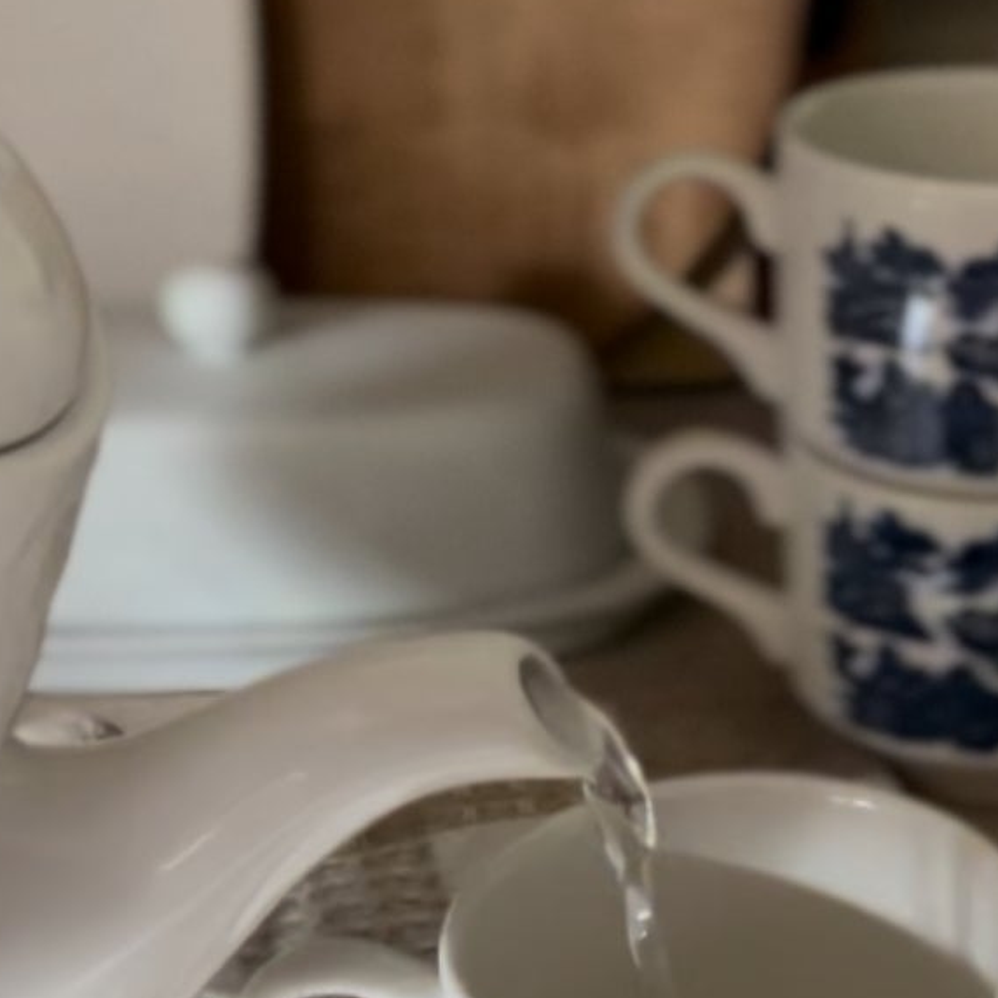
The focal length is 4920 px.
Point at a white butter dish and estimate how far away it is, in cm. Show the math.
Pixel: (332, 487)
Edges: (79, 527), (613, 445)
Apparent span = √((613 − 79)² + (527 − 445)²) = 540 px
Real span ≈ 9.9 cm
Depth = focal length × real span / apparent span = 4920 × 9.9 / 540 = 90.2 cm
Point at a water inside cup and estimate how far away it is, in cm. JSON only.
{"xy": [723, 974], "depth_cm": 78.0}
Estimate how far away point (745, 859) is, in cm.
77.4
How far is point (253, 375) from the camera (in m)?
0.91
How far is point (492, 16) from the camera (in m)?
0.99
